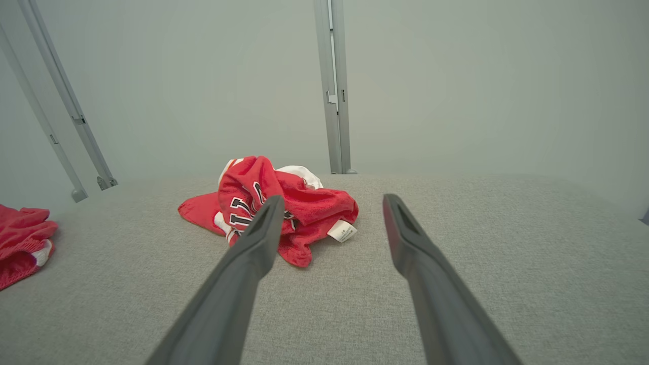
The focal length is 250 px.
(1) From this vantage point, how far off is the point at (45, 100) in mm?
Solution: around 842 millimeters
(2) How do the point at (248, 40) and the point at (545, 344) compare, which is closer to the camera?
Solution: the point at (545, 344)
(3) Depth of the point at (368, 163) from the viewer in mm?
Solution: around 839 millimeters
